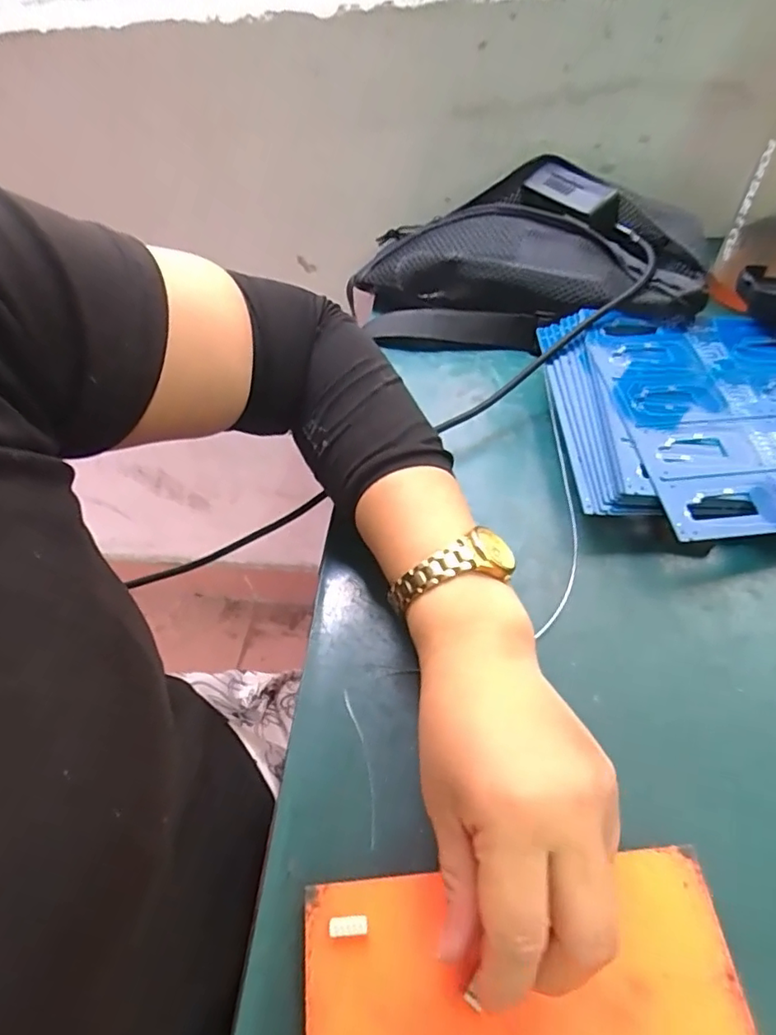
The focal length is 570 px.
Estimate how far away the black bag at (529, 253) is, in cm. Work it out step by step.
Edge pixels: (346, 295), (699, 223)
Physical size ≈ 29.2 cm
Size in pixels = √((699 - 346)² + (295 - 223)²) = 360 px
Depth = focal length · physical size / size in pixels = 570 · 29.2 / 360 = 46.2 cm
